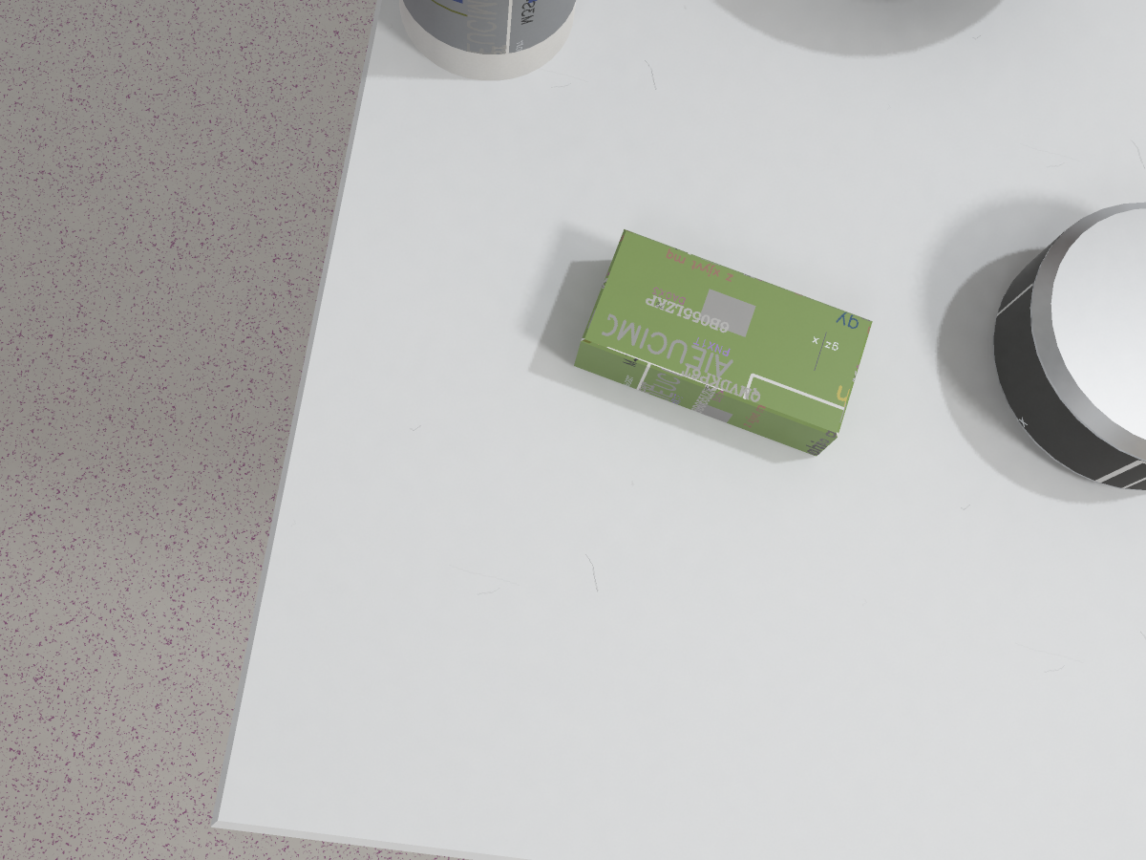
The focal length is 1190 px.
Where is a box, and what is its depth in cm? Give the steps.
Pixel: (724, 344)
Opposite edges: (598, 297), (851, 391)
Apparent size = √((851 − 598)² + (391 − 297)²) = 270 px
Real size ≈ 7.9 cm
Depth = focal length × real size / apparent size = 1190 × 7.9 / 270 = 34.8 cm
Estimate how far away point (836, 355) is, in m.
0.352
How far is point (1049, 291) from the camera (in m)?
0.351
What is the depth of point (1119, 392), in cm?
34.3
